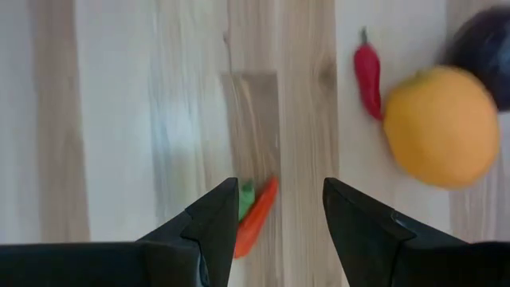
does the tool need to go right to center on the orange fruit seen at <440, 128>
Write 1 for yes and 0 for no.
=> 1
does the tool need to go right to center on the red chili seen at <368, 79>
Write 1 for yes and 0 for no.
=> 1
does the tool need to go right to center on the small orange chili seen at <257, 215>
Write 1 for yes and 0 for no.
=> 0
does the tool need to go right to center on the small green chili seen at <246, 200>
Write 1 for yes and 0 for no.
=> 0
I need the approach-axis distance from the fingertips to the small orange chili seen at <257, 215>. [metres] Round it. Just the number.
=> 0.05
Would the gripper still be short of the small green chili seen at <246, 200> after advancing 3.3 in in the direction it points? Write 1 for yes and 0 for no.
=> 0
